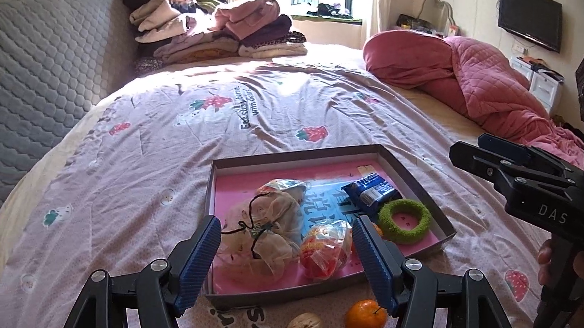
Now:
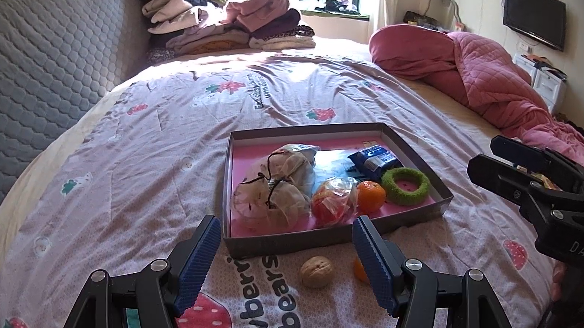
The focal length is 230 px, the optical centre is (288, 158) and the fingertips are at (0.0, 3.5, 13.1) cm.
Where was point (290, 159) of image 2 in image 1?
[275, 202]
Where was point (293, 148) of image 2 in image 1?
[280, 186]
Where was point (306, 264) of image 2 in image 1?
[293, 323]
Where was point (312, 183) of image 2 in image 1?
[300, 227]
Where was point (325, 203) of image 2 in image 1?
[315, 258]
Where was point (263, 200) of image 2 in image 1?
[246, 251]
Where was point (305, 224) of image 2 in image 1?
[293, 273]
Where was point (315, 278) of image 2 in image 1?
out of view
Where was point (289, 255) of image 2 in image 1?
[277, 308]
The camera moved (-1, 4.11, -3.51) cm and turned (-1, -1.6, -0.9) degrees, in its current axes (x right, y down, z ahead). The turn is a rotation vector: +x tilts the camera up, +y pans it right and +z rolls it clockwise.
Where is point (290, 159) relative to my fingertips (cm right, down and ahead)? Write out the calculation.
Match in image 1: (275, 202)
Lens distortion: small
Corrected for the turn = (275, 202) rotated by (1, 1.6, 0.9) degrees = (281, 198)
Shift in y = 198 - 159 = 39 px
Pixels from centre = 198 - 158 = 40 px
Depth = (focal length · move down - pixels from centre · move ahead) / shift = (230 · 4.11 - 40 · (-3.51)) / 39 = (945.3 - (-140.4)) / 39 = 1085.7 / 39 = 27.8 cm
Right of the camera = (x - centre x) · depth / focal length = (290 - 288) · 27.8 / 230 = 0.2 cm
Down from the camera = (y - centre y) · depth / focal length = (159 - 158) · 27.8 / 230 = 0.1 cm
From the fingertips = (right, down, depth) - fingertips = (0.2, 0.1, 27.8) - (0.0, 3.5, 13.1) = (0.2, -3.4, 14.7) cm
Would the fingertips close on that exact spot? no
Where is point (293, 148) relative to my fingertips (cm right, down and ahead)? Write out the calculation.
Match in image 1: (280, 186)
Lens distortion: small
Corrected for the turn = (280, 186) rotated by (1, 1.6, 0.9) degrees = (286, 182)
Shift in y = 182 - 148 = 34 px
Pixels from centre = 182 - 158 = 24 px
Depth = (focal length · move down - pixels from centre · move ahead) / shift = (230 · 4.11 - 24 · (-3.51)) / 34 = (945.3 - (-84.24)) / 34 = 1029.54 / 34 = 30.3 cm
Right of the camera = (x - centre x) · depth / focal length = (293 - 288) · 30.3 / 230 = 0.7 cm
Down from the camera = (y - centre y) · depth / focal length = (148 - 158) · 30.3 / 230 = -1.3 cm
From the fingertips = (right, down, depth) - fingertips = (0.7, -1.3, 30.3) - (0.0, 3.5, 13.1) = (0.7, -4.8, 17.2) cm
Would the fingertips close on that exact spot? no
